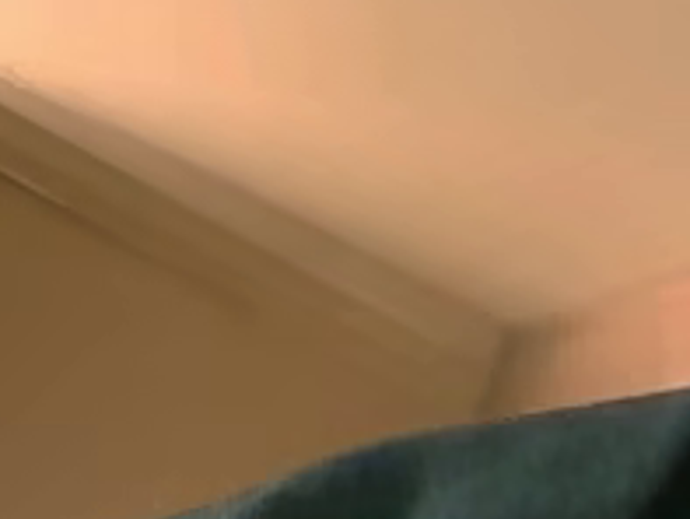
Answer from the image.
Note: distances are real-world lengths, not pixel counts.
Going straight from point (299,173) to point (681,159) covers 35 cm.
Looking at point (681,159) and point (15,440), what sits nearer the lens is point (681,159).
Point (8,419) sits 108 cm from the camera.
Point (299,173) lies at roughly 99 cm from the camera.
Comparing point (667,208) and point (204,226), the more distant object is point (204,226).
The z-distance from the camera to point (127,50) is 88 cm.
